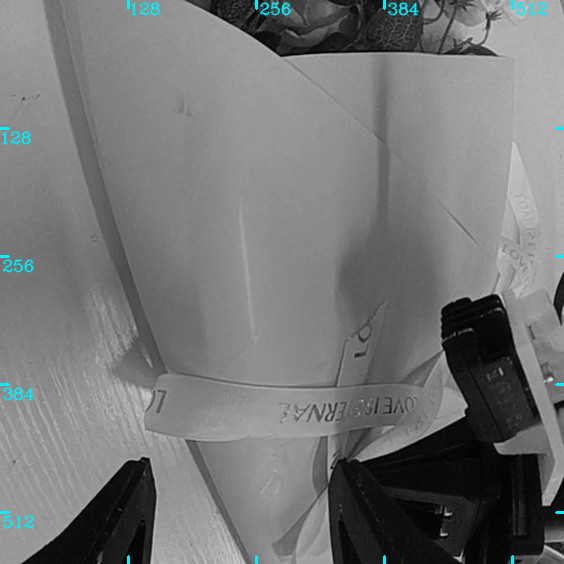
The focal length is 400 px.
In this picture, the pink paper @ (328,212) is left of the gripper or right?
Right for the pink paper @ (328,212).
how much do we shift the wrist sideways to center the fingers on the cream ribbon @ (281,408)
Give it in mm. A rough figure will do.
Just about 13 millimeters right.
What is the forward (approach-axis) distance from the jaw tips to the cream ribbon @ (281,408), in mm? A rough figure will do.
About 52 millimeters.
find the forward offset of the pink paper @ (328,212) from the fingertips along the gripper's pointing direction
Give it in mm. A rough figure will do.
74 millimeters from the fingertips.
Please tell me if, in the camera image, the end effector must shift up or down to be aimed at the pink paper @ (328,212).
Go up.
